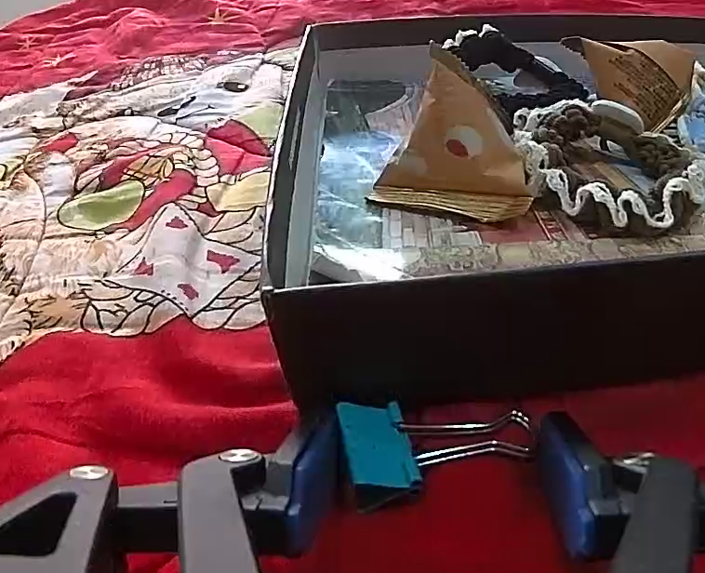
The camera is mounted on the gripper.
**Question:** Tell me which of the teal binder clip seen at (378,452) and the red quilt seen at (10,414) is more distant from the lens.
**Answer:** the red quilt

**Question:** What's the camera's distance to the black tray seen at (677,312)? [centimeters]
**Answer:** 16.0 centimeters

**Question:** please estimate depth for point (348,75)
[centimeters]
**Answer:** 33.4 centimeters

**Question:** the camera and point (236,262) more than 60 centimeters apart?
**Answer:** no

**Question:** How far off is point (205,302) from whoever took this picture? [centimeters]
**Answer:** 22.0 centimeters

